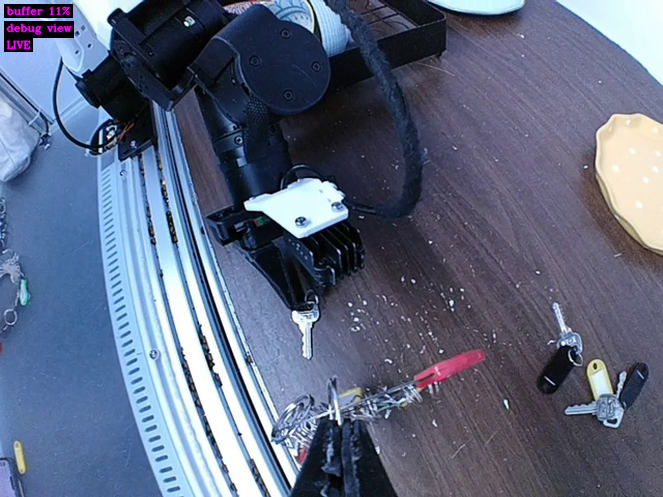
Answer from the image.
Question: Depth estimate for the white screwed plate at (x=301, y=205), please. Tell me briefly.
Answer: The depth is 22.2cm.

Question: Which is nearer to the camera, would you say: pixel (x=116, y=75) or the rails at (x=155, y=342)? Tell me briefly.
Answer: Should be the rails at (x=155, y=342).

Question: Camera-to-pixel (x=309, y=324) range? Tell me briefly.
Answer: About 30.8cm from the camera.

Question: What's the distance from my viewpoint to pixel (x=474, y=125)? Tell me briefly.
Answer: Its depth is about 36.9cm.

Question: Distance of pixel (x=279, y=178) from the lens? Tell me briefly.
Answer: Pixel (x=279, y=178) sits about 25.7cm away.

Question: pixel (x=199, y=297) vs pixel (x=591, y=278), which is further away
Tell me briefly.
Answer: Pixel (x=199, y=297) is the more distant one.

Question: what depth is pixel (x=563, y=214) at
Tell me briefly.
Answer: Roughly 31.0cm from the viewpoint.

